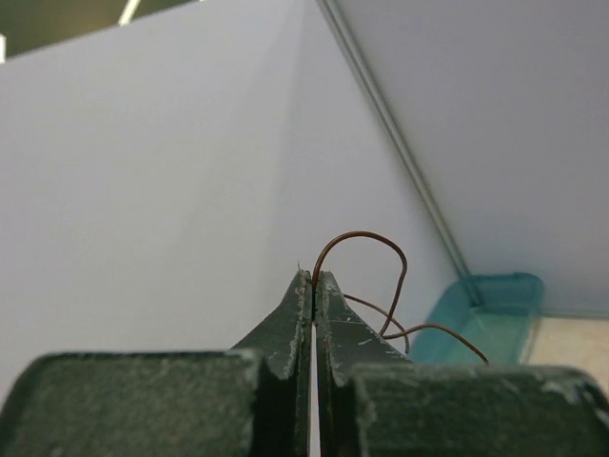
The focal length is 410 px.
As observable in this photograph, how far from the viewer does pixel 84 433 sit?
32mm

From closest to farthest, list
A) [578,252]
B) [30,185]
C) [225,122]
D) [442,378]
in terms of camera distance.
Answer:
[442,378] → [30,185] → [225,122] → [578,252]

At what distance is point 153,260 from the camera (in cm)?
64.1

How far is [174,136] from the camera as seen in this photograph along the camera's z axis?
678mm

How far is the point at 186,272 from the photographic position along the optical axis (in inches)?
26.39

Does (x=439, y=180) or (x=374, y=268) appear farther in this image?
(x=439, y=180)

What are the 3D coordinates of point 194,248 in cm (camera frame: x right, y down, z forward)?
(-18.1, 3.2, 68.3)

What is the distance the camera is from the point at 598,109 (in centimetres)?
70.5

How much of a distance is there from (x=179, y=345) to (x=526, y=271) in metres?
0.806

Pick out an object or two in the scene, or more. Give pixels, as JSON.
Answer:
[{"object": "cable", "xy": [372, 236]}]

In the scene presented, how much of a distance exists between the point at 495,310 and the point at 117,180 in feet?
3.016

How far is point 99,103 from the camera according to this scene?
0.611 metres

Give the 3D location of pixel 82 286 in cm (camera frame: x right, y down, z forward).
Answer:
(-31.1, 8.0, 57.9)

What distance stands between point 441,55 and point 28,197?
0.775 metres

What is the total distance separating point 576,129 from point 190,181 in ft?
2.308

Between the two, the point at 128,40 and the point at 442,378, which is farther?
the point at 128,40

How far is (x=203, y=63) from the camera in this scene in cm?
72.1

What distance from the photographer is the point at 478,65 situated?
2.617ft
